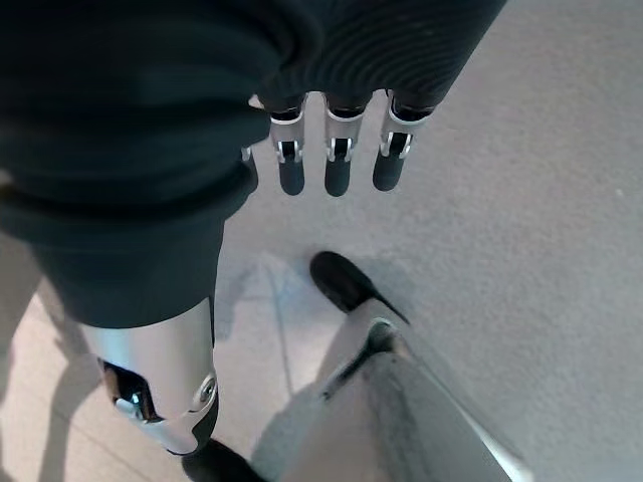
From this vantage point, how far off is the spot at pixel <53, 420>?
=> About 61.4 cm.
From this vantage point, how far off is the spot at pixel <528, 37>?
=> About 50.3 cm.
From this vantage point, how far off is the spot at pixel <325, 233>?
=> About 54.7 cm.
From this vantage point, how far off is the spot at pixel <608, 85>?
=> About 48.1 cm.
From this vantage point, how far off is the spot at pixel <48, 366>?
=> About 62.2 cm.
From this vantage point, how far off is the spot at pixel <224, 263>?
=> About 58.2 cm.
